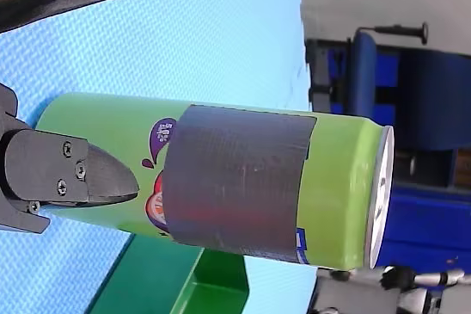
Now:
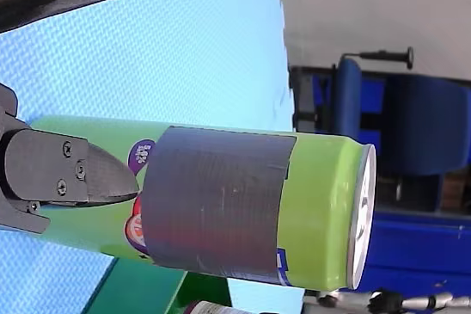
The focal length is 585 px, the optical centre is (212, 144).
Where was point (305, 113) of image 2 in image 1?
[320, 86]
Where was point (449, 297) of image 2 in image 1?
[461, 273]
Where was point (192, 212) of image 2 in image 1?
[212, 190]
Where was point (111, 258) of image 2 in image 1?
[128, 234]
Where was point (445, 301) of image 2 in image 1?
[457, 278]
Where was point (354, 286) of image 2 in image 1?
[371, 266]
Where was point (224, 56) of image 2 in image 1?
[242, 31]
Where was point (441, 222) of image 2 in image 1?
[454, 198]
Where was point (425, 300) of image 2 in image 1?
[437, 276]
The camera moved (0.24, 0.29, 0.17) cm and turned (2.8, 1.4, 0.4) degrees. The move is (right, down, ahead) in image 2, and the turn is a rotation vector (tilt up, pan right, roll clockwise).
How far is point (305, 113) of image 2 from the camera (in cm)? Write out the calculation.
Same point in image 1: (320, 86)
Lens distortion: small
Without the rotation = (320, 86) rotated by (-2.8, -1.4, -0.4) degrees = (305, 114)
Disparity in y = 114 - 113 = 1 px, too small to triangulate
Depth ≈ 245.4 cm
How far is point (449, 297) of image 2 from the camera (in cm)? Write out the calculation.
Same point in image 1: (461, 273)
Lens distortion: too large to triangulate
Depth ≈ 229.6 cm
